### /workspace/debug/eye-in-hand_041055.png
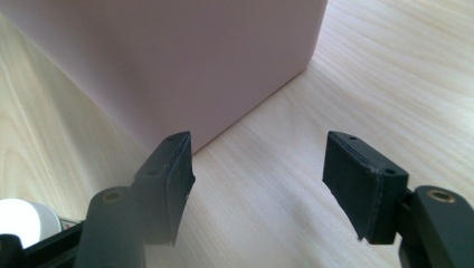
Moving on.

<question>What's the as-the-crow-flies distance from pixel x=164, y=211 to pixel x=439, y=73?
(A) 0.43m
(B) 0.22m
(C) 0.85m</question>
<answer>(B)</answer>
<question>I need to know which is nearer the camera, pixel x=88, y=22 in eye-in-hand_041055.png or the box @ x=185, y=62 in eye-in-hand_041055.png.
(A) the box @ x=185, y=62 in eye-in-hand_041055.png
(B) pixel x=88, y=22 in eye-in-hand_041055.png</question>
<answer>(B)</answer>
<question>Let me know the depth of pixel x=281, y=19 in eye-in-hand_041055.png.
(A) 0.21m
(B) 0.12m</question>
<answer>(B)</answer>
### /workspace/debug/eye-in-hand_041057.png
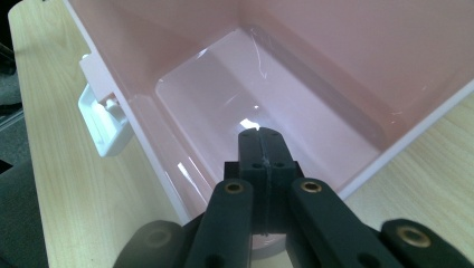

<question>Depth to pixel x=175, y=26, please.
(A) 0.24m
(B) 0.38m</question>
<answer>(A)</answer>
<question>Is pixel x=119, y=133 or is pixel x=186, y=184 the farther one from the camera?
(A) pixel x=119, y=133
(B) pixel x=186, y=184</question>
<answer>(B)</answer>
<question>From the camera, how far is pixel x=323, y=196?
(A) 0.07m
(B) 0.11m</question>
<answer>(A)</answer>
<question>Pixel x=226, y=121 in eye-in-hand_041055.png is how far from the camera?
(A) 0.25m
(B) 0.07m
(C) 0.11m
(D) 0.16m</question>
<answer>(D)</answer>
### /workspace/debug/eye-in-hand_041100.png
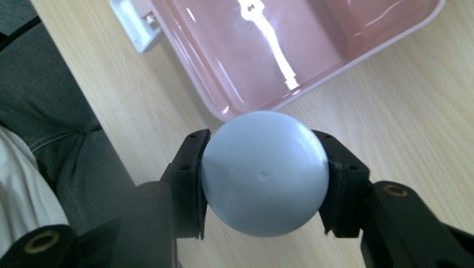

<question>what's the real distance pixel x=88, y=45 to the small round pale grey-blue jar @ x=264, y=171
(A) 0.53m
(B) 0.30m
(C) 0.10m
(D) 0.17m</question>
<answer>(B)</answer>
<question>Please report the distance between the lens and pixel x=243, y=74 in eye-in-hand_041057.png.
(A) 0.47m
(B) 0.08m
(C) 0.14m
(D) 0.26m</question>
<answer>(D)</answer>
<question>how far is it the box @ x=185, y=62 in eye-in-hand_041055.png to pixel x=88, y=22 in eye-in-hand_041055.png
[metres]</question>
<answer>0.03m.</answer>
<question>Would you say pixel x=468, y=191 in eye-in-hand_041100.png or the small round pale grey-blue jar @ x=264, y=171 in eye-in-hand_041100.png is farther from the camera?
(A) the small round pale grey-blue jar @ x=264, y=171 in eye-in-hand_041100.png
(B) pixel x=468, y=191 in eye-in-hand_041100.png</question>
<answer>(B)</answer>
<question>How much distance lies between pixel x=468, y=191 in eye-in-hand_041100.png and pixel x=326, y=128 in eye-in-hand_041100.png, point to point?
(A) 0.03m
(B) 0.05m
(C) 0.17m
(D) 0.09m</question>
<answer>(C)</answer>
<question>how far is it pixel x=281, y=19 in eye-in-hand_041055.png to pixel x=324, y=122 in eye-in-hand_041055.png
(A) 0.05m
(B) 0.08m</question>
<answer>(B)</answer>
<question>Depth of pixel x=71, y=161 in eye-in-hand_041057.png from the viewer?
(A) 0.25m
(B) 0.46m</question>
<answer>(A)</answer>
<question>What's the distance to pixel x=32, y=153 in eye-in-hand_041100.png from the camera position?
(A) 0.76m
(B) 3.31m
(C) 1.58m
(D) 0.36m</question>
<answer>(D)</answer>
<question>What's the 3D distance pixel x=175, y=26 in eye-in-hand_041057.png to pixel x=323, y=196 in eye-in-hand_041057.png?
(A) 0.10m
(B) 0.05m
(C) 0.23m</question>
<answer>(C)</answer>
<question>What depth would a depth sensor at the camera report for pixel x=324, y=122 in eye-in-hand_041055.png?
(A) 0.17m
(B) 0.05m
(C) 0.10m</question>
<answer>(A)</answer>
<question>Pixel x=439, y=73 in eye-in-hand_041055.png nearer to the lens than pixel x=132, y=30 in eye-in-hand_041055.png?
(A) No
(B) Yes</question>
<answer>(A)</answer>
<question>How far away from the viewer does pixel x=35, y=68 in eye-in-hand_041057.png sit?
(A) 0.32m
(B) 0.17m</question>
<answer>(A)</answer>
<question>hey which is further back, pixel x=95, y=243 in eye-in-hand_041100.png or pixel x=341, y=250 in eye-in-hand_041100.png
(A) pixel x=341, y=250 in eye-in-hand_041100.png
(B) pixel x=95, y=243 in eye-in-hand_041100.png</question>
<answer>(A)</answer>
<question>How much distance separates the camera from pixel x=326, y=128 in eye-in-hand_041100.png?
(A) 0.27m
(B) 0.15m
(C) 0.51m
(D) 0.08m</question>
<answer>(A)</answer>
